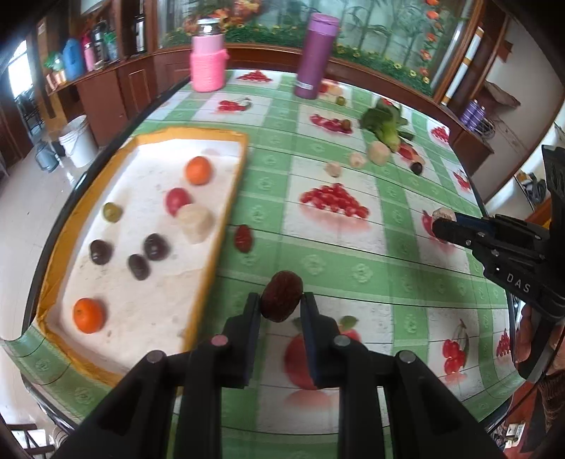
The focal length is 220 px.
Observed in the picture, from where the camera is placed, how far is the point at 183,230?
193 millimetres

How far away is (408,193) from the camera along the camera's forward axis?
31.3cm

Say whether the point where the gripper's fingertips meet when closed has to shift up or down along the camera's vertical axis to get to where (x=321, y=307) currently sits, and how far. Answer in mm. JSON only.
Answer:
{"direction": "down", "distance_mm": 28}

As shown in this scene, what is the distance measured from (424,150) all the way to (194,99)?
0.56m

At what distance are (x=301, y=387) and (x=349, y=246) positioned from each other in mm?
160

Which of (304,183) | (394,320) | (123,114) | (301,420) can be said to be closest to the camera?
(301,420)

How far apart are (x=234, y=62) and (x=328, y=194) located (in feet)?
3.83

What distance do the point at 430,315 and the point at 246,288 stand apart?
0.23 m

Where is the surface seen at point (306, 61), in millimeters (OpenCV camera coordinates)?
(58, -390, 343)

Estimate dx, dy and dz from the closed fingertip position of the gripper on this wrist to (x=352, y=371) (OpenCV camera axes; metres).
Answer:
(0.024, 0.007, -0.072)

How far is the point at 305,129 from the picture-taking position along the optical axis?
13.63 inches

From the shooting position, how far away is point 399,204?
0.960 ft

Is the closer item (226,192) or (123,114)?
(226,192)

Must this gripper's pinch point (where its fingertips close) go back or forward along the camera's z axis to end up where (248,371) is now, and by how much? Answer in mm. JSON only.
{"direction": "back", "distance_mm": 63}

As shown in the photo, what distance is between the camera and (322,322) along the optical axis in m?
0.09

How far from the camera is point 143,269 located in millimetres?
179

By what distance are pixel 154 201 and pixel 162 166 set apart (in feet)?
0.21

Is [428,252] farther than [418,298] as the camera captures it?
Yes

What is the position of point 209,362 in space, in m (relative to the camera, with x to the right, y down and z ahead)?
(-0.024, 0.040, 0.062)

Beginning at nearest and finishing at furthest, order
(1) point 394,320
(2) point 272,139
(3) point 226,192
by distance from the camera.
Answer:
(1) point 394,320
(3) point 226,192
(2) point 272,139

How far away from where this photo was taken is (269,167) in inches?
11.14

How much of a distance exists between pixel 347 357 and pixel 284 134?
1.127ft

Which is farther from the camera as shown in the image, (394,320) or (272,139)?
(272,139)

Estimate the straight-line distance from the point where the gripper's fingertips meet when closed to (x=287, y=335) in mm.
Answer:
74

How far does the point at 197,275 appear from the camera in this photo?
0.20 m

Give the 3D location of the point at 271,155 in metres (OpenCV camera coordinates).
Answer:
(-0.011, -0.127, 0.297)

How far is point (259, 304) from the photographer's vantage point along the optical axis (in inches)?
4.42
